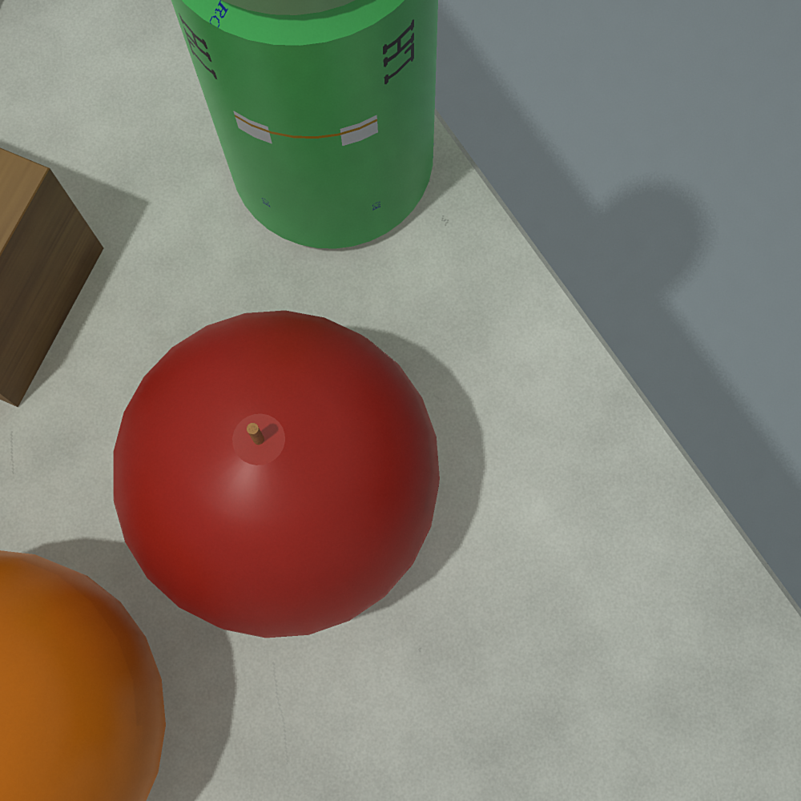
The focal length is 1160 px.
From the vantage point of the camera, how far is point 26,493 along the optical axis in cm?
33.1

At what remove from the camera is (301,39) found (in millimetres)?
237

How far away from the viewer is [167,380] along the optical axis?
27.0 cm

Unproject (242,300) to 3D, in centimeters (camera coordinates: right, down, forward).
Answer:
(-4.7, -3.0, 34.5)

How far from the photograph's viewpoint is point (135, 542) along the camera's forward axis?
272 millimetres

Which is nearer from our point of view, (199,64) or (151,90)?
(199,64)

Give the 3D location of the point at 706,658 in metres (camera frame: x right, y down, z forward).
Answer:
(0.084, 0.070, 0.317)

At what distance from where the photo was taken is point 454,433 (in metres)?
0.334

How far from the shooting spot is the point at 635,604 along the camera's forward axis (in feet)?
1.053

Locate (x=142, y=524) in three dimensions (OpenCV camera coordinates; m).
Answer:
(-0.059, 0.028, 0.266)

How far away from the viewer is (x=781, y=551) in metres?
0.948

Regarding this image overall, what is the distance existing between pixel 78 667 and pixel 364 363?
3.68 inches

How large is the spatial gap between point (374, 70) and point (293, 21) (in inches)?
1.04

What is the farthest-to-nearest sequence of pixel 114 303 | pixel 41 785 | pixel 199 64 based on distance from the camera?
pixel 114 303 → pixel 199 64 → pixel 41 785

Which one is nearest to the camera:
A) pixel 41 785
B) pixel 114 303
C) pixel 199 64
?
pixel 41 785

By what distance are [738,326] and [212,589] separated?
81.5cm

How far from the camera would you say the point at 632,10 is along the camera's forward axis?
3.541 ft

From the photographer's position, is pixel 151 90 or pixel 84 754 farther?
pixel 151 90

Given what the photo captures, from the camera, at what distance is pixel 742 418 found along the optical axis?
3.207 ft

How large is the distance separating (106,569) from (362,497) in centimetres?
10.2

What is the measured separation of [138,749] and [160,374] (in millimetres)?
86

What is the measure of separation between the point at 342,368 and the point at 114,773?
103mm
